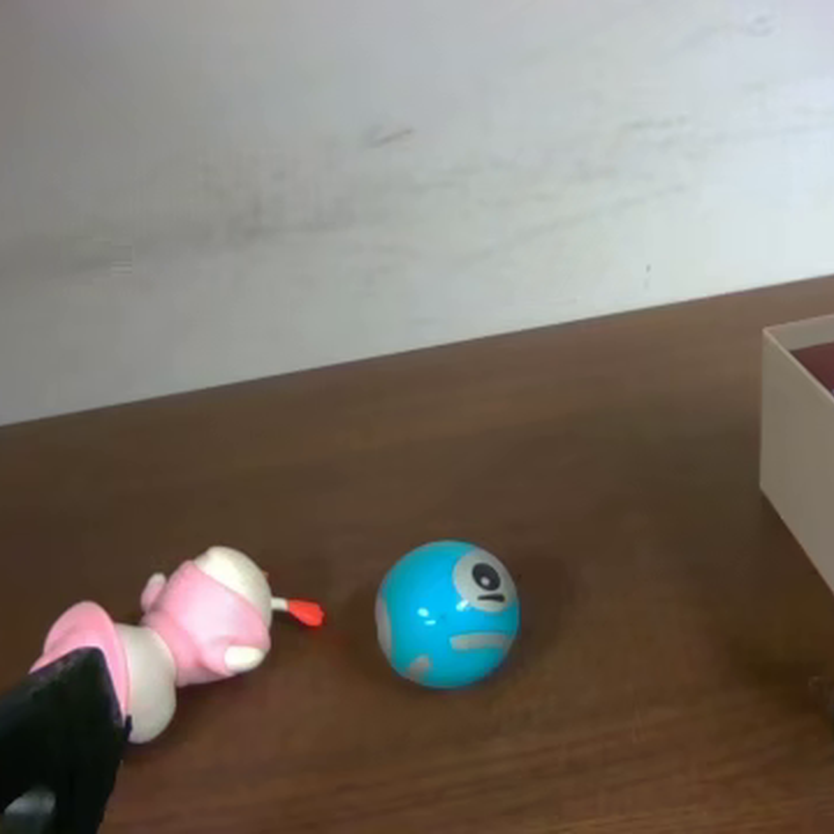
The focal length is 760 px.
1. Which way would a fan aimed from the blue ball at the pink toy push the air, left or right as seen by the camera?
Left
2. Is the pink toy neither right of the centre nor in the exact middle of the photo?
Yes
